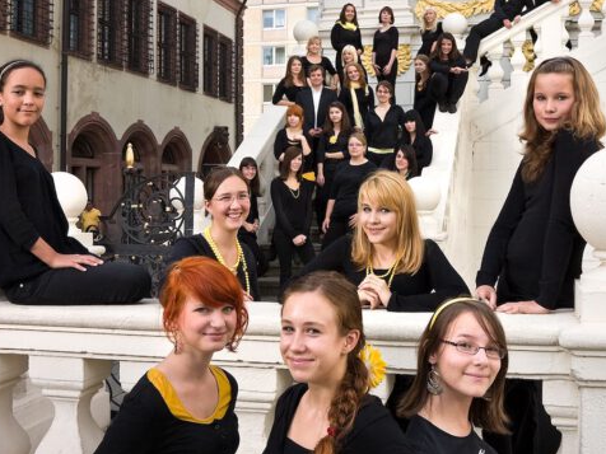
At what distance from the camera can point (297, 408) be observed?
2.15m

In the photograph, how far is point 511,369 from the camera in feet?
8.35

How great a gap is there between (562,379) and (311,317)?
91 cm

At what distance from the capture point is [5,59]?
19.5 meters

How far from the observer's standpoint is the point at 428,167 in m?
8.72

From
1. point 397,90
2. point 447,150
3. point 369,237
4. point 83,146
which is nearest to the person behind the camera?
point 369,237

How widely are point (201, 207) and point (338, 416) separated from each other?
6998 millimetres

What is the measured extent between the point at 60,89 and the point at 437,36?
1338 cm

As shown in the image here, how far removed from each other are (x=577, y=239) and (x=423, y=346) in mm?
863

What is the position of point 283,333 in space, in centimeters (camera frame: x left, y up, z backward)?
(5, -27, -212)

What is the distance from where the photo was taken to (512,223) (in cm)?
308

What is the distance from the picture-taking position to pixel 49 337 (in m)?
2.88

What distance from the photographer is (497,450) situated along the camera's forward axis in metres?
2.48

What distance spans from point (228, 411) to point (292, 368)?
0.43 m

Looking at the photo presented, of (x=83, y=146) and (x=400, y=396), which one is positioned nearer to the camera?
(x=400, y=396)

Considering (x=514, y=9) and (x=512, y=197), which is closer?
(x=512, y=197)

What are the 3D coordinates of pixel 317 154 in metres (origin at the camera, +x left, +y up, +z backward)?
(-0.16, 0.80, -9.25)

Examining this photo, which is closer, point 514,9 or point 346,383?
point 346,383

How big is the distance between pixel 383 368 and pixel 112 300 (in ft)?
3.89

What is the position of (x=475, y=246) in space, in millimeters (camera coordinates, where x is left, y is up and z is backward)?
(-2165, -240, -10536)

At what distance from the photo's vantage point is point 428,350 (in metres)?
2.26

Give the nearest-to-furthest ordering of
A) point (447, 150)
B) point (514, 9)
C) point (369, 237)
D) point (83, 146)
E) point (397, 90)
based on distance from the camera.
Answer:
point (369, 237) < point (447, 150) < point (514, 9) < point (397, 90) < point (83, 146)

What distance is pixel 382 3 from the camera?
13.5 metres
